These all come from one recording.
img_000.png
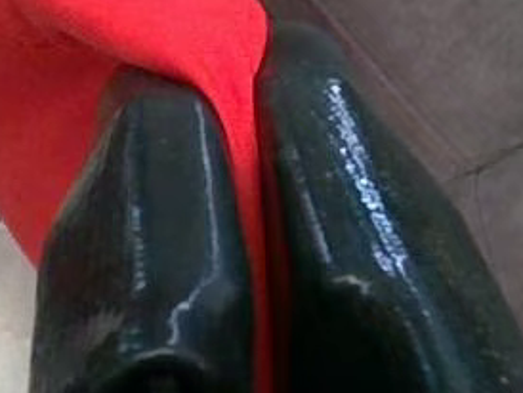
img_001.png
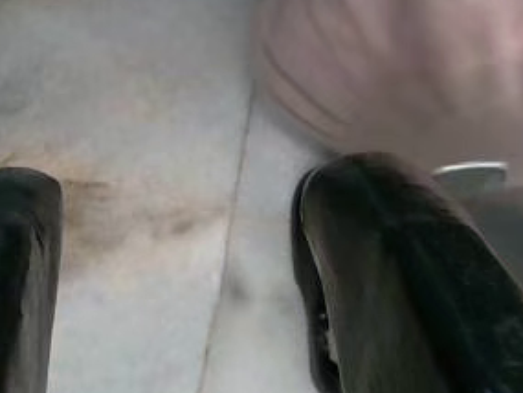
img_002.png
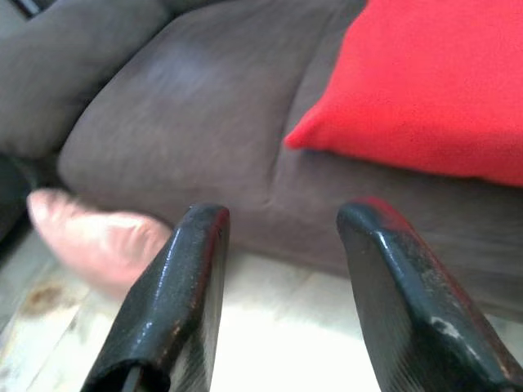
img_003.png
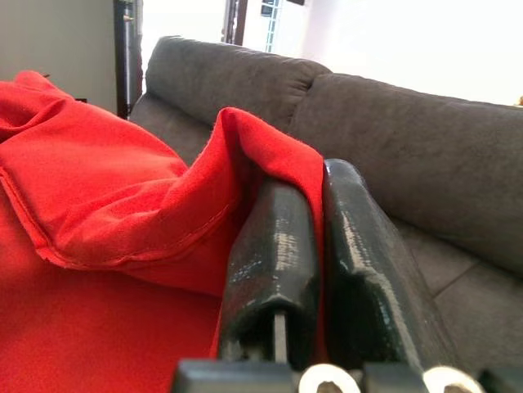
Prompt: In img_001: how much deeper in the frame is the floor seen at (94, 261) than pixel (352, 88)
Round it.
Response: Roughly 23 centimetres

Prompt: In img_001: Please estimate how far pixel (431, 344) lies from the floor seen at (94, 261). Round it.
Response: Roughly 59 centimetres

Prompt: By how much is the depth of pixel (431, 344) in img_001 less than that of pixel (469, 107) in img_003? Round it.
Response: 39 centimetres

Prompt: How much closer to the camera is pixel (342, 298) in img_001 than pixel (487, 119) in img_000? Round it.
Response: 35 centimetres

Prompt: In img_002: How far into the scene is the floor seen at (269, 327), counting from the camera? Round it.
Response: Roughly 74 centimetres

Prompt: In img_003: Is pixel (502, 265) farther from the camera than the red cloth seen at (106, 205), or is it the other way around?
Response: Pixel (502, 265)

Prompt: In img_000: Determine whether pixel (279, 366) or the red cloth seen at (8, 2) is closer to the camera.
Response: Pixel (279, 366)

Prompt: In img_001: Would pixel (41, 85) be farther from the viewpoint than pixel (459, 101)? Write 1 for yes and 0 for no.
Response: 1

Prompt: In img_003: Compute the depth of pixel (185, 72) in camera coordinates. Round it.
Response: Roughly 91 centimetres

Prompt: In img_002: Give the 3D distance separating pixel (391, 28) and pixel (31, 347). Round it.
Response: Roughly 121 centimetres

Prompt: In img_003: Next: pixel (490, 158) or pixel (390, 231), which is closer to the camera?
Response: Pixel (390, 231)

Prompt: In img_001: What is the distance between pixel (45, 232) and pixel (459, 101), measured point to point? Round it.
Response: Roughly 29 centimetres

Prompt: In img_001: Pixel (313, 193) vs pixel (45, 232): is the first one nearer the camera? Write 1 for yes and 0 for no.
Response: 0

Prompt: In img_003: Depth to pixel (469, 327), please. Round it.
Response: Roughly 43 centimetres

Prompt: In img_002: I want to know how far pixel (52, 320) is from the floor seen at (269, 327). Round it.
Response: Roughly 71 centimetres

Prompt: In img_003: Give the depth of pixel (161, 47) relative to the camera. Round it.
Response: Roughly 105 centimetres

